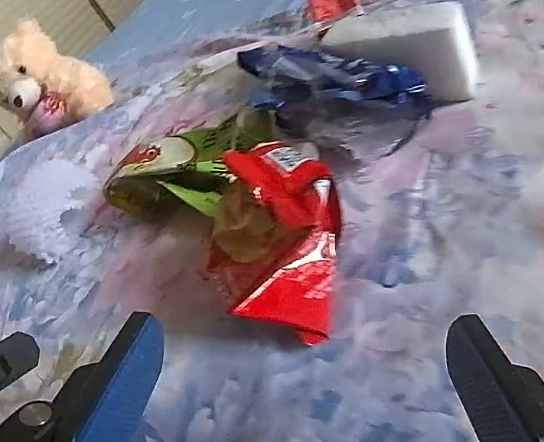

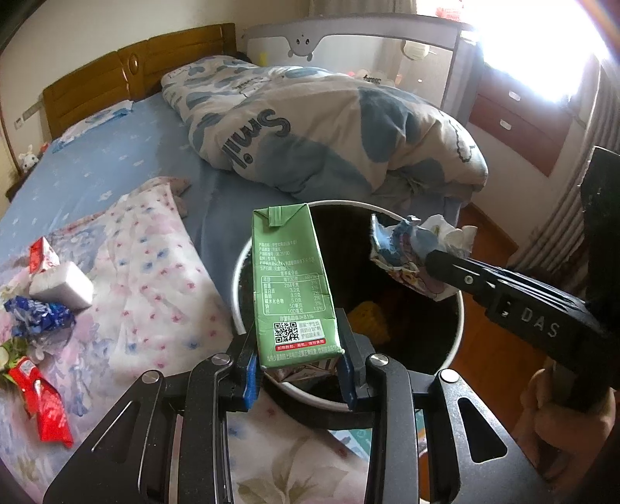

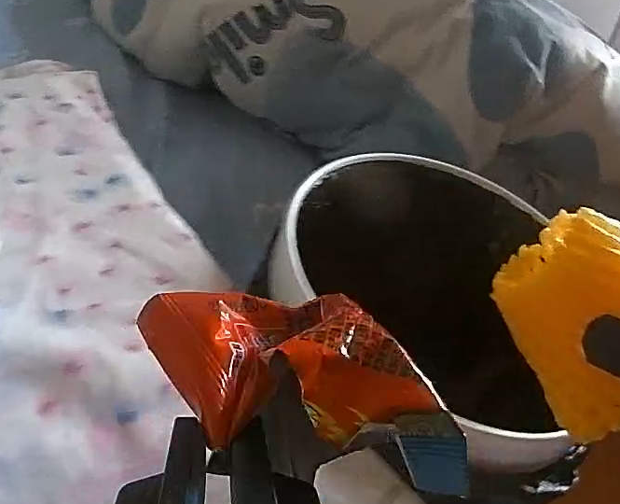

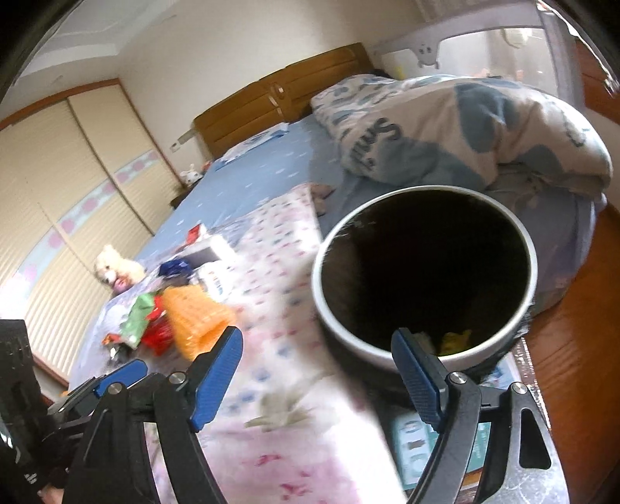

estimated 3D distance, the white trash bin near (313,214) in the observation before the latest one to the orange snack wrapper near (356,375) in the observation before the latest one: 0.211 m.
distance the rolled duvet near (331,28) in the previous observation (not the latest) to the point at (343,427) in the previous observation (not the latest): 0.417 m.
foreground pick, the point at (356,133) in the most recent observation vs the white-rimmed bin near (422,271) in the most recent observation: The white-rimmed bin near (422,271) in the most recent observation.
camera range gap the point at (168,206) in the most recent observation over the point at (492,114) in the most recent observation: 1.891 m.
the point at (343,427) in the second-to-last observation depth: 0.101 m.
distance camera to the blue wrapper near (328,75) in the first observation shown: 0.216 m.
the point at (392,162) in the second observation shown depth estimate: 0.350 m.
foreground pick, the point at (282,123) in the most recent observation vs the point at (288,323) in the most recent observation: The point at (288,323) in the most recent observation.
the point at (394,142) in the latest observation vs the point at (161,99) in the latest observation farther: The point at (161,99) in the latest observation.
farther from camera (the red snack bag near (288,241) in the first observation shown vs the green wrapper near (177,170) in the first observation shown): The green wrapper.
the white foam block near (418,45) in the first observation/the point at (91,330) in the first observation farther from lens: The point at (91,330) in the first observation.
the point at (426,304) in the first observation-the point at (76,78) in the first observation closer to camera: The point at (426,304) in the first observation.
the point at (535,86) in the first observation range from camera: 0.210 m.
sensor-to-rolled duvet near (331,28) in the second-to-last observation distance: 0.457 m.
